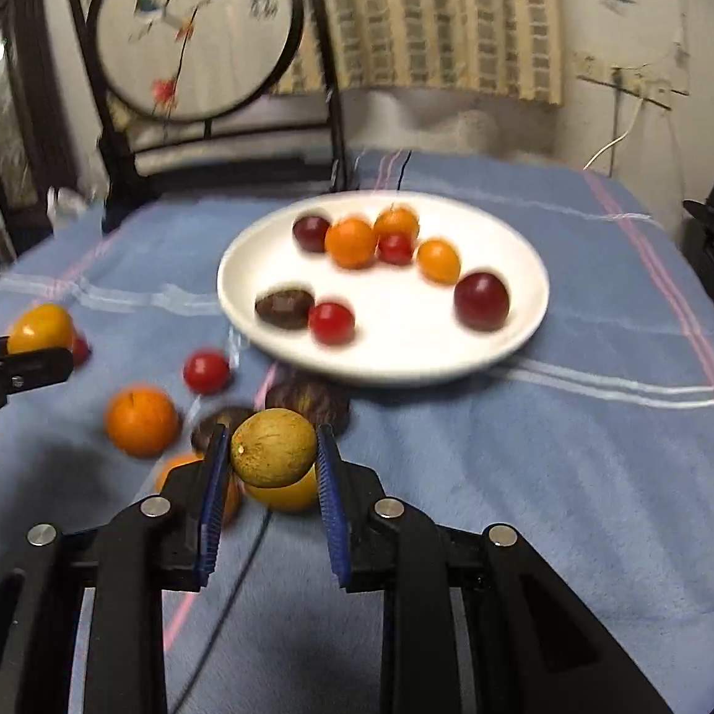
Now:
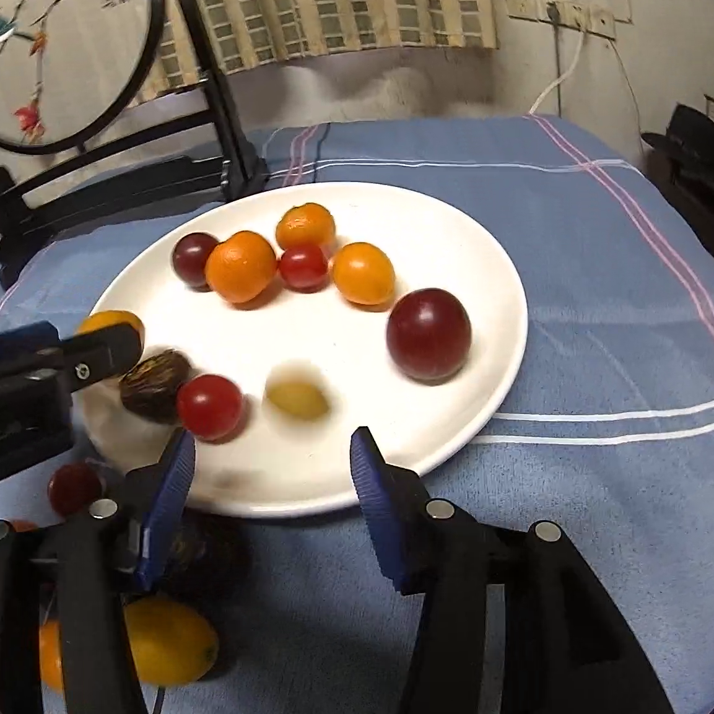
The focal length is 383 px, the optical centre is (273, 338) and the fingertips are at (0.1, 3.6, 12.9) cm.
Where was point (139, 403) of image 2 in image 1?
[273, 315]
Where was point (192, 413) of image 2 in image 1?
[320, 322]
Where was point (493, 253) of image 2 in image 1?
[531, 262]
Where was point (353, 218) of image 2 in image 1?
[432, 224]
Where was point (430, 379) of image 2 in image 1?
[478, 327]
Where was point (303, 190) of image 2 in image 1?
[395, 197]
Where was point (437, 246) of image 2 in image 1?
[492, 251]
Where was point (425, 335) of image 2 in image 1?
[480, 298]
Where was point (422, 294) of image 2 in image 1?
[481, 273]
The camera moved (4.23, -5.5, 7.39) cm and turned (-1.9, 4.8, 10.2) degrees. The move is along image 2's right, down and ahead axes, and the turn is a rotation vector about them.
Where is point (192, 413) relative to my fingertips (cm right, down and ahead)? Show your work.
Same point in image 1: (320, 322)
Lens distortion: small
Corrected for the turn = (320, 322) rotated by (1.9, -4.8, -10.2) degrees = (283, 304)
Disparity in y = 304 - 413 = -109 px
Pixels from centre = 304 - 338 = -34 px
Depth = (focal length * move down - pixels from centre * move ahead) / disparity = (383 * (-5.5) - (-34) * 7.39) / (-109) = (-2106.5 - (-251.26)) / (-109) = -1855.24 / (-109) = 17.0 cm
Right of the camera: about -3.7 cm
Down from the camera: about 3.5 cm
Offset = (right, down, depth) - fingertips = (-3.7, 3.5, 17.0) - (0.1, 3.6, 12.9) = (-3.8, -0.1, 4.1) cm
Would the fingertips close on that exact spot? no
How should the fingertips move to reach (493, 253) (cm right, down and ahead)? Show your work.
Same point in image 1: (531, 262)
Lens distortion: too large to triangulate
Estimated depth: about 18.6 cm
Right of the camera: about 12.4 cm
Down from the camera: about -4.8 cm
Offset = (right, down, depth) - fingertips = (12.4, -4.8, 18.6) - (0.1, 3.6, 12.9) = (12.3, -8.4, 5.7) cm
Would the fingertips close on that exact spot? no
